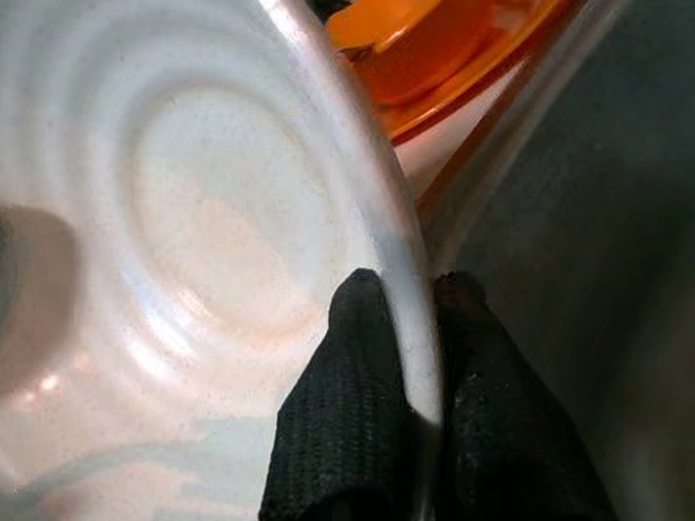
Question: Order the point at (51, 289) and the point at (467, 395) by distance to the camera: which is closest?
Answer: point at (467, 395)

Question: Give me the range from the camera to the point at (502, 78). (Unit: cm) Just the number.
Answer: 29.9

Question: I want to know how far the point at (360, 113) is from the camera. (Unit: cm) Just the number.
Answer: 6.2

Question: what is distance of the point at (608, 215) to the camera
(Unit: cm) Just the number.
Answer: 26.1

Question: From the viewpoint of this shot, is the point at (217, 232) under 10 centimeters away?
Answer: no

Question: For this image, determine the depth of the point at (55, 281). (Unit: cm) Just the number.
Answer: 16.0

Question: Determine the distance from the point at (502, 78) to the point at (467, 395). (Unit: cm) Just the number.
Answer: 27.6

